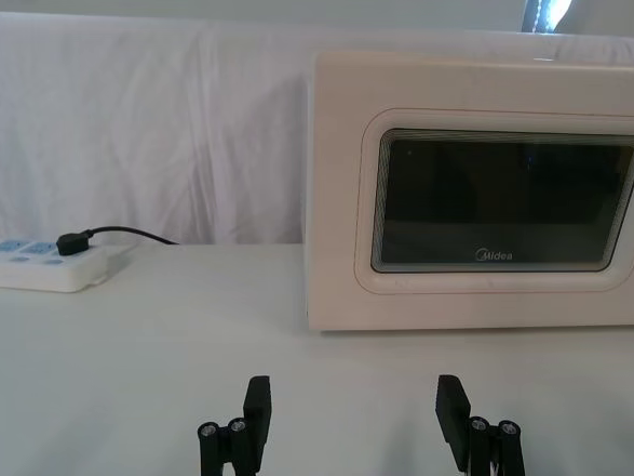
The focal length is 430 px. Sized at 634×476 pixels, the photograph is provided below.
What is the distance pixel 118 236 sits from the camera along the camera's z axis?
25.36 inches

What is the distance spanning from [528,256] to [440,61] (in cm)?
19.5

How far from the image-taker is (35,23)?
57.3 cm

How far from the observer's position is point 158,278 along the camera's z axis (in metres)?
0.52

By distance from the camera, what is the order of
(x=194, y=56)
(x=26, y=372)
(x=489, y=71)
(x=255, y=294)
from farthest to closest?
(x=194, y=56) → (x=255, y=294) → (x=26, y=372) → (x=489, y=71)

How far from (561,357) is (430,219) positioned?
179 millimetres

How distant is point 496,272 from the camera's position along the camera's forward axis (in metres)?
0.39

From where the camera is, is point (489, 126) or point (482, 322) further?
point (482, 322)

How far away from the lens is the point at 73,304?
45.9 centimetres

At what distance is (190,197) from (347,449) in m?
0.47

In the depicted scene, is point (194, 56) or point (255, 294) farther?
point (194, 56)

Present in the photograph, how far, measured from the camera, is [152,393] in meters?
0.33

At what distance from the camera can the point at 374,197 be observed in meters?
0.34

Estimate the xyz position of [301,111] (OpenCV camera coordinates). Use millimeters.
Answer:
(-22, -184, 626)

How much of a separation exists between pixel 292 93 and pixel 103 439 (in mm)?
487

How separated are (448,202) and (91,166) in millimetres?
526

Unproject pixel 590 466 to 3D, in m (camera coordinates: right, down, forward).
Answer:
(0.179, 0.150, 0.271)

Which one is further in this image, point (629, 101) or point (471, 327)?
point (471, 327)

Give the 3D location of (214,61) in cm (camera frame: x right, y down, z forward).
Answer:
(-14.2, -24.5, 59.7)

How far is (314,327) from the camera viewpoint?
1.260 ft

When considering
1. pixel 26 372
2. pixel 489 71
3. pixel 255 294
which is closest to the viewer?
pixel 489 71

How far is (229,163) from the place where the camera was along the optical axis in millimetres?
644

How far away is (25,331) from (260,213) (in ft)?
1.14
